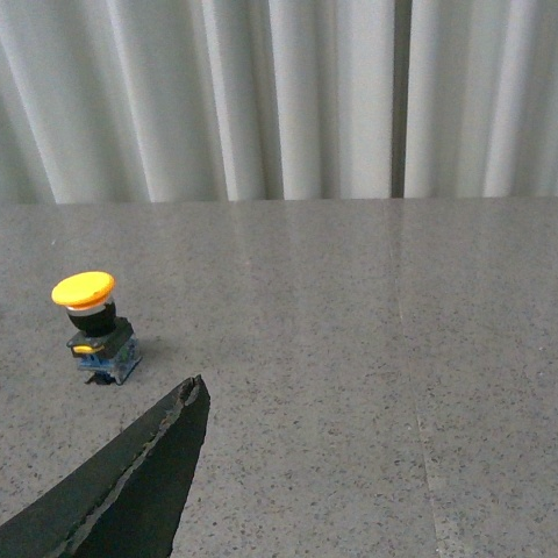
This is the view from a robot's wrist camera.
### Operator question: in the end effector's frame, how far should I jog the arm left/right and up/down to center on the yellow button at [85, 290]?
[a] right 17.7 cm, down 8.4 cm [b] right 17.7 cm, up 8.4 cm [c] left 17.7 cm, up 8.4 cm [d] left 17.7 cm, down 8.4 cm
[d] left 17.7 cm, down 8.4 cm

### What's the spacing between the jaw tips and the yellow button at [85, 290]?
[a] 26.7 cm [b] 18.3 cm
[a] 26.7 cm

